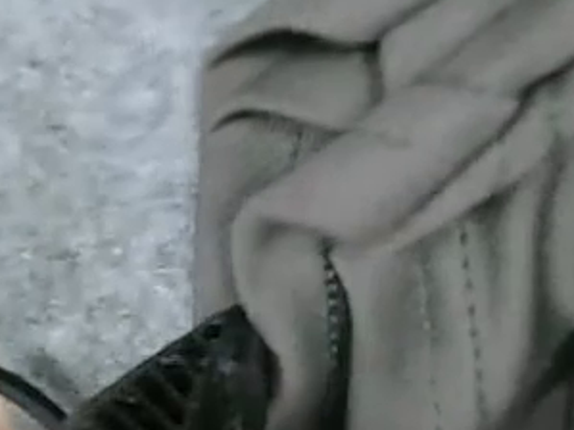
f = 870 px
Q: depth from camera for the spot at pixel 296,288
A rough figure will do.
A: ~11 cm
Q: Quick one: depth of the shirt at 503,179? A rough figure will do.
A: ~11 cm
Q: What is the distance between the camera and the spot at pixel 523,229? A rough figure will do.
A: ~11 cm
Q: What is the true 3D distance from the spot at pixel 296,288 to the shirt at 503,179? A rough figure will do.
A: ~3 cm
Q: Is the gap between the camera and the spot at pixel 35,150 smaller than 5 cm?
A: Nope
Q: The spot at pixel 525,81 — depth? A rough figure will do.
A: ~10 cm
